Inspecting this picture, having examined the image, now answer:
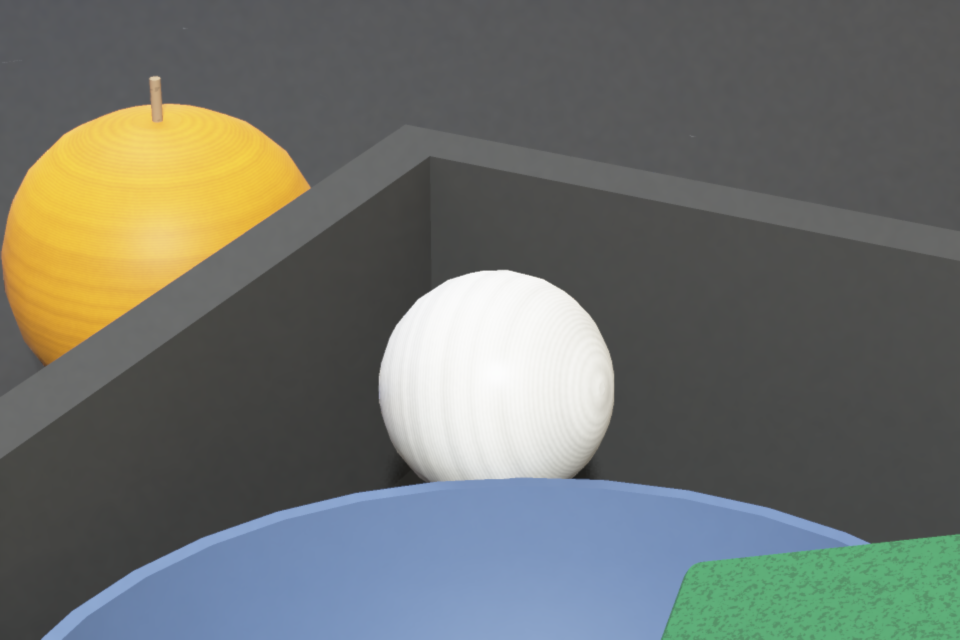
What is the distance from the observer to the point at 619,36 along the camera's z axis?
831mm

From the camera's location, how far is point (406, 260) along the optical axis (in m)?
0.541

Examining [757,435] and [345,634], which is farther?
[757,435]

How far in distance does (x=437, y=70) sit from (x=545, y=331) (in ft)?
1.217

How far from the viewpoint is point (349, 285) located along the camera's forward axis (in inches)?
20.48

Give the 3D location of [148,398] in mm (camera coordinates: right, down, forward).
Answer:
(-61, 14, 460)

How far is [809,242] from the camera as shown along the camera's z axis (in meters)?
0.506

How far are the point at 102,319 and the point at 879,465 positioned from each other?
173 mm

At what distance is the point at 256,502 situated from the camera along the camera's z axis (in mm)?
504

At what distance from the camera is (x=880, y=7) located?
0.856 m

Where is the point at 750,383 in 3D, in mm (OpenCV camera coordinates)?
(56, 13, 526)

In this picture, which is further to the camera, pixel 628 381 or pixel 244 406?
pixel 628 381

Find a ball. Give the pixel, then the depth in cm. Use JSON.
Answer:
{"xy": [496, 381], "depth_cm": 43.7}

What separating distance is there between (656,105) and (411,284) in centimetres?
24.6

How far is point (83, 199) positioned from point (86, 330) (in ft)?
0.095

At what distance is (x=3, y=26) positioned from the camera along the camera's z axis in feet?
2.763

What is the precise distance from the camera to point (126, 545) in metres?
0.463

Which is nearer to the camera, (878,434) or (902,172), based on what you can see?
(878,434)
